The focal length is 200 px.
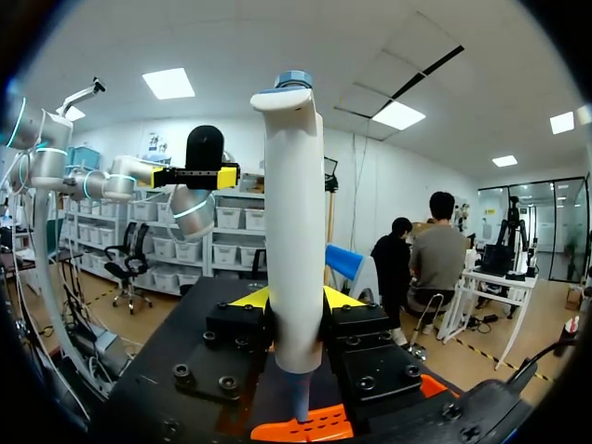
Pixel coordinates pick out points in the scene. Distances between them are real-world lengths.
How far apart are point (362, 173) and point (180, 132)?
301.4 centimetres

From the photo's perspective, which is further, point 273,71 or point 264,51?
point 273,71

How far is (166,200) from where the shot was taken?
2309mm

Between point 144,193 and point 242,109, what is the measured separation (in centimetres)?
188.7

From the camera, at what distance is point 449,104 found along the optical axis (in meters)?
1.528

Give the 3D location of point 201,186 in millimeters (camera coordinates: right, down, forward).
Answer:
(-161, -59, 303)

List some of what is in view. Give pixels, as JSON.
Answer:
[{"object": "pipette", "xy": [295, 233]}]

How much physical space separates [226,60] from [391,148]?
3.043 metres

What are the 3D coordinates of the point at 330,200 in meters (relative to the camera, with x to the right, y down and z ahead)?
(0.442, -0.271, 2.457)

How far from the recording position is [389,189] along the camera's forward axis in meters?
3.138

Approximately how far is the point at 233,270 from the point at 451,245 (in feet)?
7.536

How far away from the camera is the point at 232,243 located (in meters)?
2.418

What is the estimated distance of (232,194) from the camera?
2146mm

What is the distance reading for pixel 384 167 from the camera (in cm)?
311.7

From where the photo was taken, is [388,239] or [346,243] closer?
[388,239]

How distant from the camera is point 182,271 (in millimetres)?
2177

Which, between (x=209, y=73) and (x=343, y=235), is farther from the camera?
(x=343, y=235)

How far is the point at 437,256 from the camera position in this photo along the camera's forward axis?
114.2 centimetres
